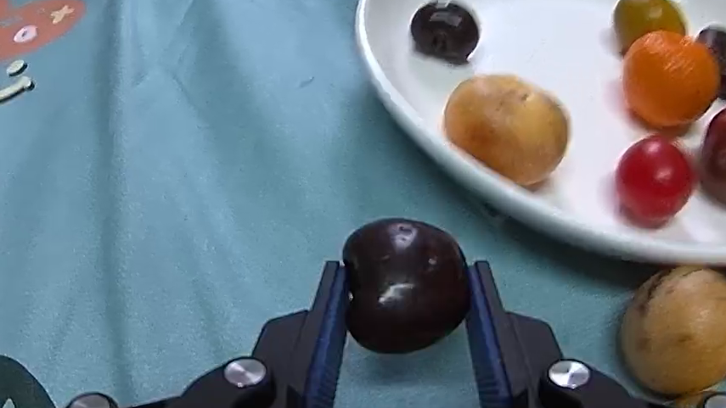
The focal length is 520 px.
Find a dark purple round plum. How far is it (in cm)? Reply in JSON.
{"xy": [407, 296], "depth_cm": 10.7}
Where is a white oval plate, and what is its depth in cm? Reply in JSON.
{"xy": [541, 12], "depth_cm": 29.5}
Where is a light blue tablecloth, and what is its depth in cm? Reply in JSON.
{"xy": [133, 148], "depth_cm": 20.2}
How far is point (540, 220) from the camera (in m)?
0.153
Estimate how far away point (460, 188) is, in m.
0.201
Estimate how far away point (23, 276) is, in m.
0.152
